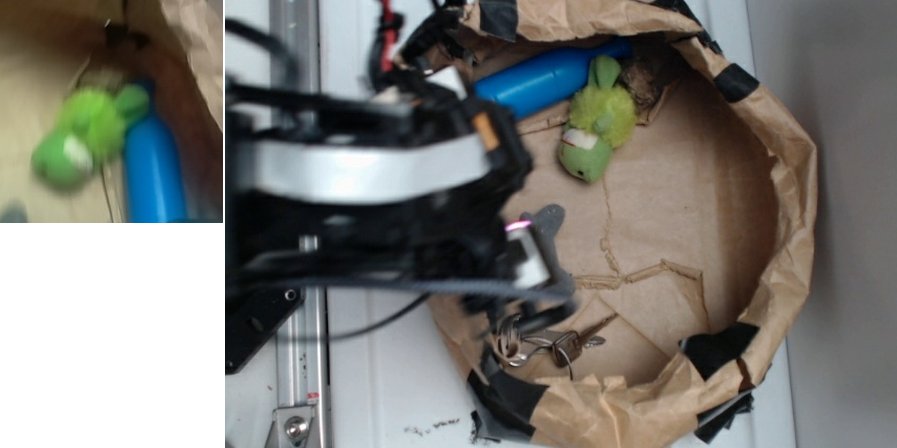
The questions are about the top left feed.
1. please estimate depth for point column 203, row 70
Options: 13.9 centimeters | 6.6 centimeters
13.9 centimeters
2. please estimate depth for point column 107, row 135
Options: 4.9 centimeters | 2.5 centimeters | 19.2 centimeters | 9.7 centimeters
19.2 centimeters
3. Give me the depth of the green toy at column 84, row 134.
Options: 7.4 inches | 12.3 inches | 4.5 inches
7.4 inches
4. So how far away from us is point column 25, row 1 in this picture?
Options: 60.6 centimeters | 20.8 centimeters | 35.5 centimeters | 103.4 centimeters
20.8 centimeters
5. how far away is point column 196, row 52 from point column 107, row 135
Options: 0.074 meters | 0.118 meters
0.074 meters
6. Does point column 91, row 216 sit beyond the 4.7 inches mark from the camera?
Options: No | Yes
Yes
